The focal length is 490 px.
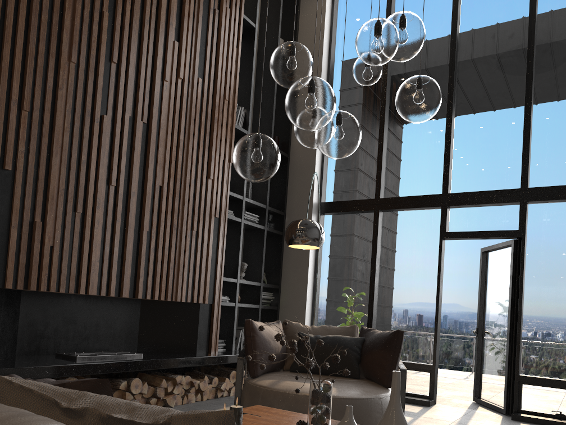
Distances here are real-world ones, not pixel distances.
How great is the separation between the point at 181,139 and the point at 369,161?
2752 mm

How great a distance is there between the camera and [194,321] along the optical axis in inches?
202

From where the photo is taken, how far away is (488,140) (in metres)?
5.98

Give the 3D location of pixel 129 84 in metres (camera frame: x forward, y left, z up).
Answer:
(4.56, 1.35, 1.11)

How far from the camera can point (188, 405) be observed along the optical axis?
4.56 m

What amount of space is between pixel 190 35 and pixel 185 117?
823 mm

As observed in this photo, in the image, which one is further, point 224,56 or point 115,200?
point 224,56

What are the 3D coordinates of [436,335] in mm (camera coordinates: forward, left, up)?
(5672, -1814, -1449)

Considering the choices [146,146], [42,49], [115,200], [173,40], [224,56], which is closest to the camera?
[42,49]

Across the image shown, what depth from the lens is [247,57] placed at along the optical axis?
6.57 metres

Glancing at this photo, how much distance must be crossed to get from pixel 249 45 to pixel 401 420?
555 cm

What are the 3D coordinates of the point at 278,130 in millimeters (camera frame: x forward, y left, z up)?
(7286, 61, 1143)

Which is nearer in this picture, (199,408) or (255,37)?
(199,408)

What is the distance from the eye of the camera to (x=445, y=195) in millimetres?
5998

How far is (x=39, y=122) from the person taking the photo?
383 centimetres

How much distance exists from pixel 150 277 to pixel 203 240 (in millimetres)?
840

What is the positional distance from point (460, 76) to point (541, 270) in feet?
8.37

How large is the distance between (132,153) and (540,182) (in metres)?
4.33

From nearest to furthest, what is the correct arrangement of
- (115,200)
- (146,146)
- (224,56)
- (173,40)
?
(115,200) < (146,146) < (173,40) < (224,56)

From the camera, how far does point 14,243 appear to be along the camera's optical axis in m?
3.54

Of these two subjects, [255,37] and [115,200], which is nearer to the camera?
[115,200]

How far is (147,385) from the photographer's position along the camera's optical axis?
4.42m

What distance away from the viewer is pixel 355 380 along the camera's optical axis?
417 cm
